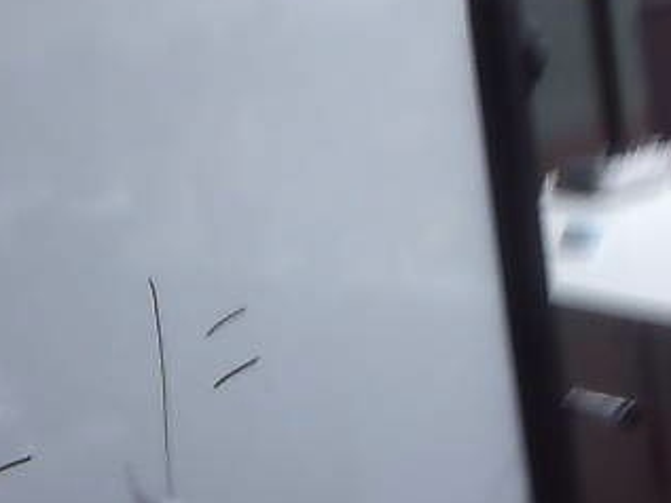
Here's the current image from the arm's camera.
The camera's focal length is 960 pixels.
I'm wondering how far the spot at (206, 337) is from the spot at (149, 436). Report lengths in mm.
Around 55 mm, point to point.
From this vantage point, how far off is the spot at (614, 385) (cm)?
The depth is 165.7 cm.
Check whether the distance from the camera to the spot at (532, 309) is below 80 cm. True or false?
true
